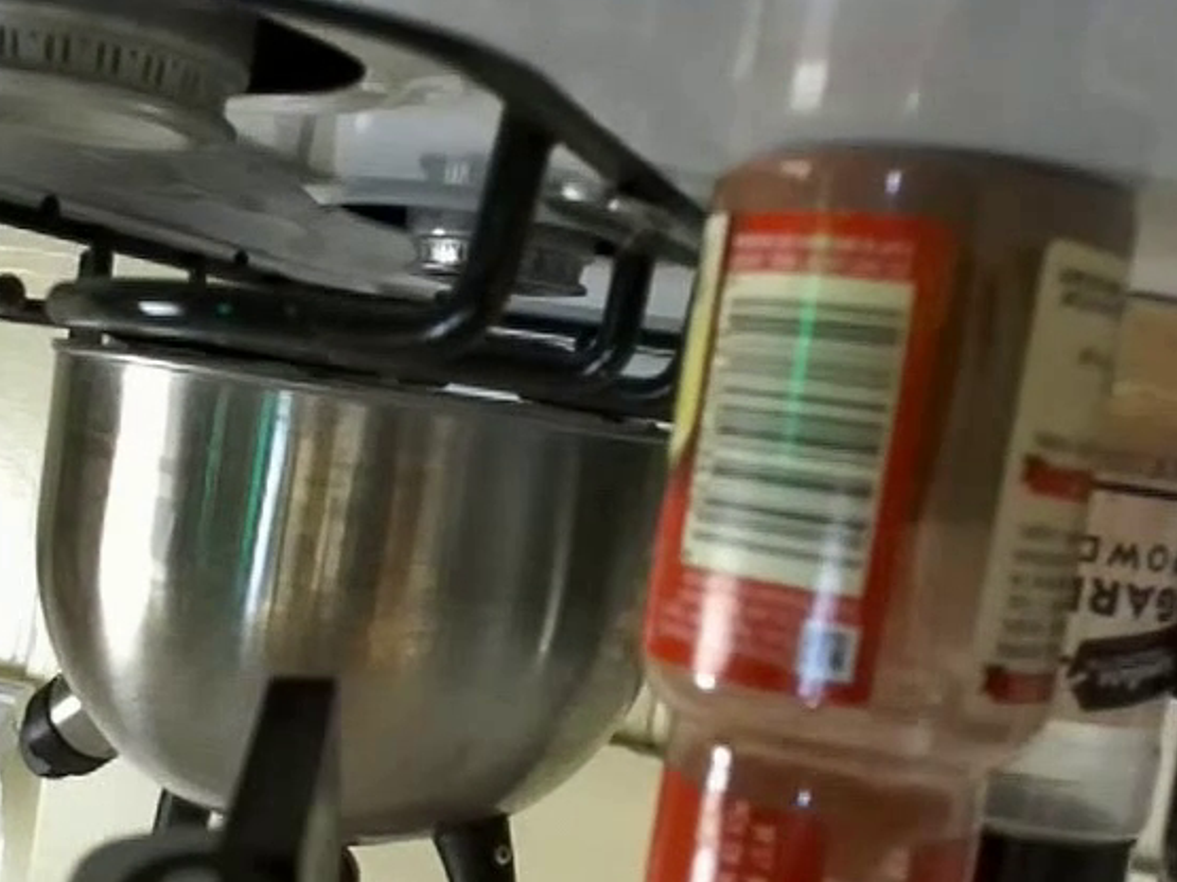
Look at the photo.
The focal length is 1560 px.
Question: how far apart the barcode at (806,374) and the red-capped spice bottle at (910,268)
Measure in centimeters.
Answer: 1.4 centimeters

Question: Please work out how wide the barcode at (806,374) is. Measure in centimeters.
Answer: 2.0 centimeters

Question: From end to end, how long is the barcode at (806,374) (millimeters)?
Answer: 31 millimeters

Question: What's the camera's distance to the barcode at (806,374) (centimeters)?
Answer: 15.6 centimeters

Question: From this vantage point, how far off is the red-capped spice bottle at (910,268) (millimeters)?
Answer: 151 millimeters

